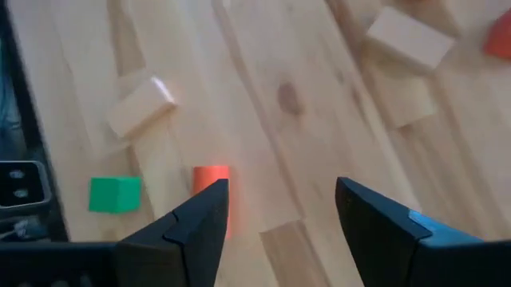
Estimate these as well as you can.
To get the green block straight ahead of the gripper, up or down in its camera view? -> Down
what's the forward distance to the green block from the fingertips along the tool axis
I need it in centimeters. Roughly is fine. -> About 10cm
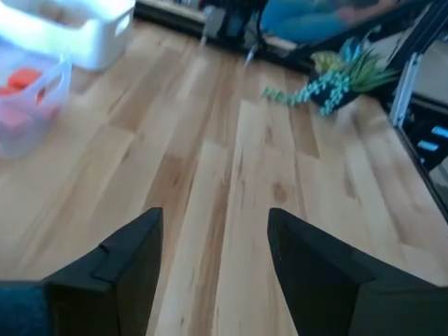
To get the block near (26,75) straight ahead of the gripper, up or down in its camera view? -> Up
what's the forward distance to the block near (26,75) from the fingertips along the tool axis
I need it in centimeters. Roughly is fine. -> About 28cm
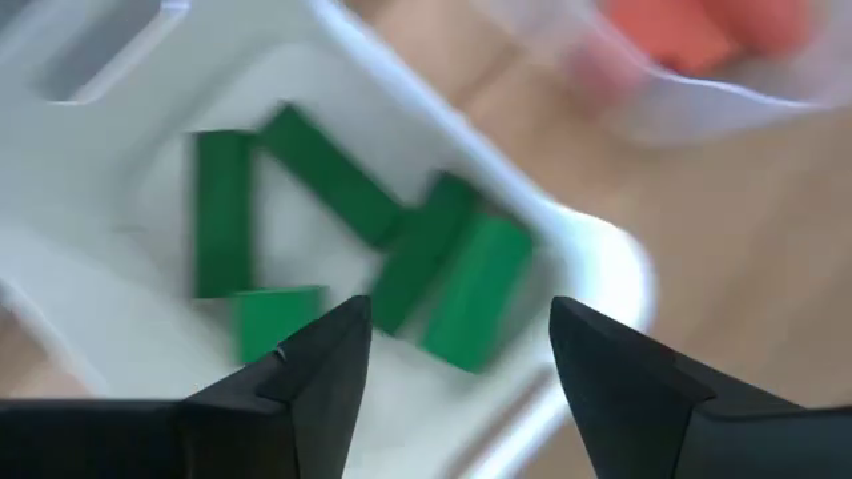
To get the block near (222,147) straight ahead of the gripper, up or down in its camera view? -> Up
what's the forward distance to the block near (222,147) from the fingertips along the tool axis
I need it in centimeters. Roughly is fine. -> About 10cm
